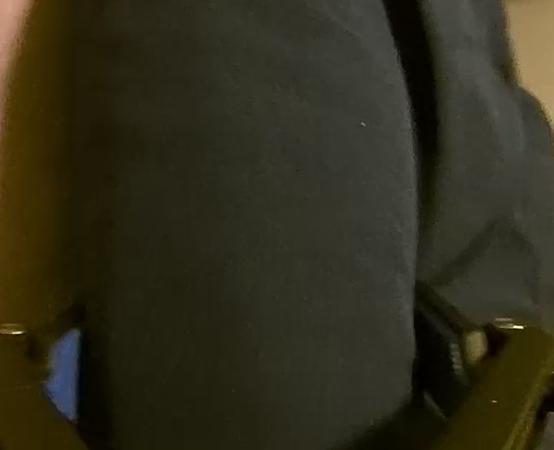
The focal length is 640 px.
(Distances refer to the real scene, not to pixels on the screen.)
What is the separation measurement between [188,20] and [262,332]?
0.260 feet

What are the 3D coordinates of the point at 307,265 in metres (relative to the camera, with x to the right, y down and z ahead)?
(0.006, 0.008, 0.131)

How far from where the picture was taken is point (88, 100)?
15.8 cm

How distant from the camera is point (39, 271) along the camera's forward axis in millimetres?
166

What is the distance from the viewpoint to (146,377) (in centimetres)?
12.3

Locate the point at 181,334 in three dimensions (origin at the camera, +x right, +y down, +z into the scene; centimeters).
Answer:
(-1.9, 2.2, 12.5)

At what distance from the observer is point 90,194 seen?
0.488 feet

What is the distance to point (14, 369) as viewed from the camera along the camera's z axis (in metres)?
0.086

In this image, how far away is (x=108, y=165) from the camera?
148 mm

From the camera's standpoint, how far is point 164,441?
11.9cm

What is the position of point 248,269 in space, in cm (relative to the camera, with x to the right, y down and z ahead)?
(-0.6, 0.9, 12.8)

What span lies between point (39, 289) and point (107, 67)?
2.45 inches

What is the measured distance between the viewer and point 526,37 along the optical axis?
2.020 meters

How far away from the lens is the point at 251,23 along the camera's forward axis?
0.500ft
